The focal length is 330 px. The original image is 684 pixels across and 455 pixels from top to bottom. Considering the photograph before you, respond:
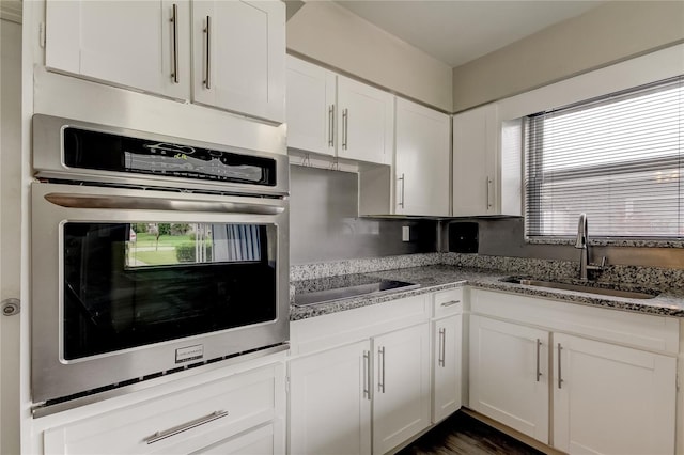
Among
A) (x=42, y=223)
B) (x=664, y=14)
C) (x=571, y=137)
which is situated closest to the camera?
(x=42, y=223)

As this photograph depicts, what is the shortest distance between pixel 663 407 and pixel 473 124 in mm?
1953

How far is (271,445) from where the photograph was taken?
1.23m

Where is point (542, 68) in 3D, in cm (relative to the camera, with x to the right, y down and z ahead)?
(136, -107, 225)

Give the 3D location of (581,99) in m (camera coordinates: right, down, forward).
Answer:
(1.51, -0.81, 2.10)

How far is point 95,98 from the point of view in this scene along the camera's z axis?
0.91 m

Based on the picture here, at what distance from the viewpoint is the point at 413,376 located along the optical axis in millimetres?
1826

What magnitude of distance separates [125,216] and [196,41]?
23.8 inches

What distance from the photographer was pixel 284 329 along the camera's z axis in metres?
1.25

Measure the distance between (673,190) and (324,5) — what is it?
2.21 m

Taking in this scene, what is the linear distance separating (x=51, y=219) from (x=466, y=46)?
2.63m

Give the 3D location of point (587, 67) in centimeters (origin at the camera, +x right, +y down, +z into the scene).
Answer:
(152, -99, 206)

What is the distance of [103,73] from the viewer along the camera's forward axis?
3.02ft

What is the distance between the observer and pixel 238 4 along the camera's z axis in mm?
1166

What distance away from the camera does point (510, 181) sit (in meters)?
2.41

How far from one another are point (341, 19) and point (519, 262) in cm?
206

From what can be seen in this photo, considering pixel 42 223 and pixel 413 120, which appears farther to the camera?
pixel 413 120

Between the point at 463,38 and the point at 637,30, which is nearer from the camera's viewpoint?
the point at 637,30

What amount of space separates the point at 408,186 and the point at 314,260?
82 centimetres

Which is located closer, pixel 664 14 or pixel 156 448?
pixel 156 448

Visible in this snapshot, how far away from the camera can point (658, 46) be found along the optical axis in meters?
1.81

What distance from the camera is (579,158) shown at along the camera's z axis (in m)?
2.21

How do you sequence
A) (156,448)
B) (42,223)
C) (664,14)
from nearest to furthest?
(42,223)
(156,448)
(664,14)
